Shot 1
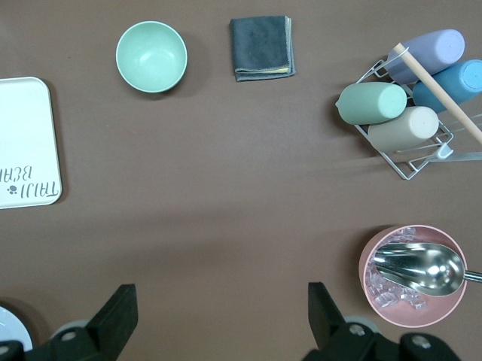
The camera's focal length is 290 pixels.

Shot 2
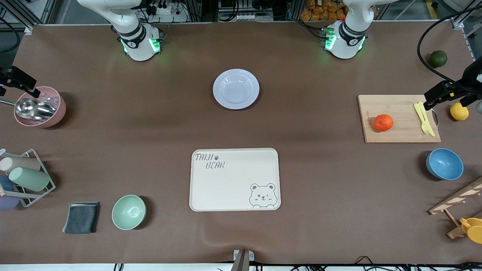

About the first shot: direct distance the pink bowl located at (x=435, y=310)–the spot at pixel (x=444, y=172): 283 millimeters.
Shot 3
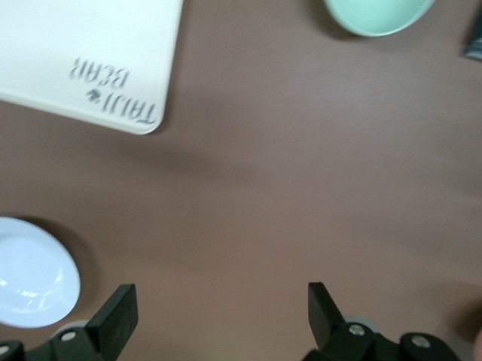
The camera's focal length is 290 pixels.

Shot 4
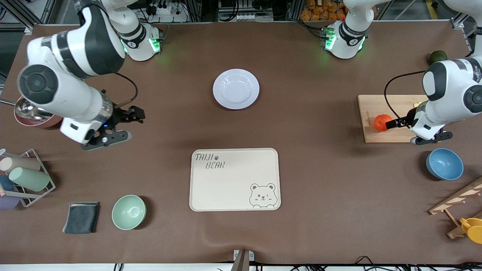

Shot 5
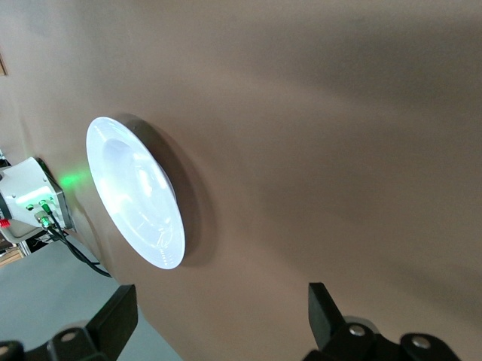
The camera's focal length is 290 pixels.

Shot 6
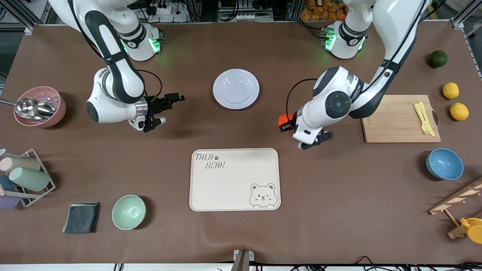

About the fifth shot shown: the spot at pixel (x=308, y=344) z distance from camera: 310 millimeters.
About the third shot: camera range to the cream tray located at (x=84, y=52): 416 millimeters.
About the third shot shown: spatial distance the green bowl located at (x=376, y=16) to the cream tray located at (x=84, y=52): 404 millimeters.
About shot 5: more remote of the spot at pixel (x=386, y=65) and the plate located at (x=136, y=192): The plate located at (x=136, y=192).
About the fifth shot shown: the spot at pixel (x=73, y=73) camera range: 441 millimeters.
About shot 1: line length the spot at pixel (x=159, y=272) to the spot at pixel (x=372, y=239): 447 millimeters.
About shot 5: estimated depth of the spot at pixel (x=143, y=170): 397 millimeters.
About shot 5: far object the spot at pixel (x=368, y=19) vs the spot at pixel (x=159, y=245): The spot at pixel (x=159, y=245).
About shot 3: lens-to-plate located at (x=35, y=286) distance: 534 millimeters.
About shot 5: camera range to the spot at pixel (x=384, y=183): 188 millimeters.
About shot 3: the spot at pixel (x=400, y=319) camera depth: 529 millimeters.
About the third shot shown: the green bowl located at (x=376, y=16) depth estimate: 371 millimeters.
